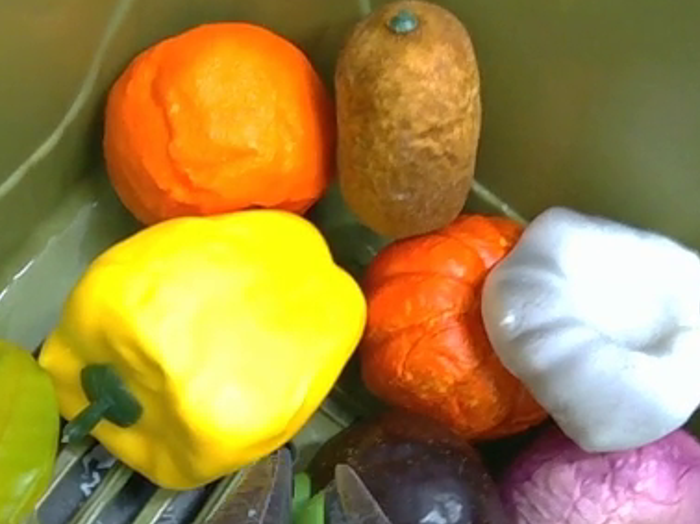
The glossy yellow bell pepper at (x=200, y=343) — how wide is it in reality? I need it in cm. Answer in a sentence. A gripper closing on the glossy yellow bell pepper at (x=200, y=343) needs an opening of about 7.0 centimetres.
